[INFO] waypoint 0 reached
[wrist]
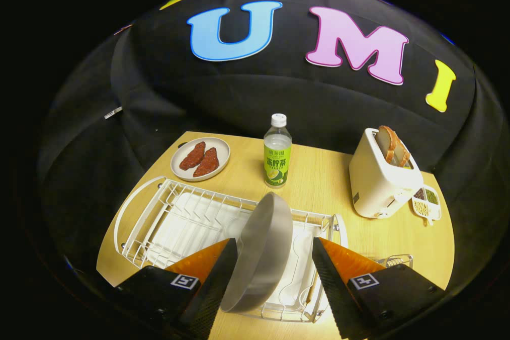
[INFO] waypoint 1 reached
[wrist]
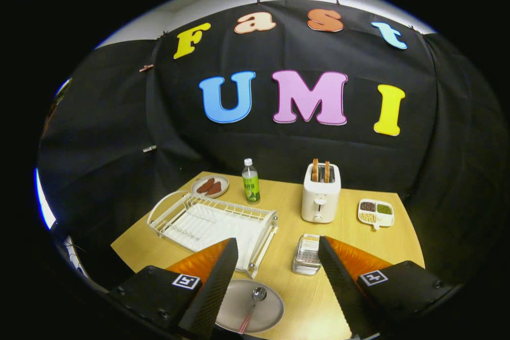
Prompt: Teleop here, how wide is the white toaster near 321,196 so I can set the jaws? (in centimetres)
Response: 11.7 cm.

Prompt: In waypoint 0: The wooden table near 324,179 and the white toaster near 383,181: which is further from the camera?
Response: The wooden table.

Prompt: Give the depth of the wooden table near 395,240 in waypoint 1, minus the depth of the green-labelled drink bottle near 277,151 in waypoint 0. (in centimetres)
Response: 8.9 cm.

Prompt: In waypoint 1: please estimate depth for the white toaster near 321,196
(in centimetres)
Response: 48.4 cm.

